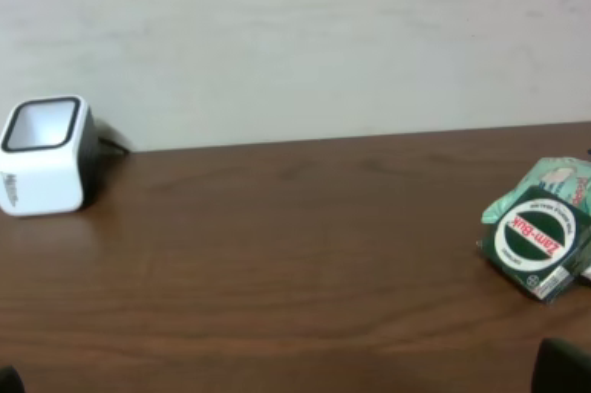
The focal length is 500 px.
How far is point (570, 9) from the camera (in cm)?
52.5
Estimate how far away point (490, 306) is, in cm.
34.3
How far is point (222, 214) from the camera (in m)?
0.479
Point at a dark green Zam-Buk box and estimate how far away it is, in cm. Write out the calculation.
Location: (547, 239)
Edges: (510, 209), (580, 273)
Span in pixels = sqrt((580 - 510)^2 + (273 - 209)^2) = 95 px
Real span: about 6.3 cm
Depth = focal length * real span / span in pixels = 500 * 6.3 / 95 = 33.2 cm
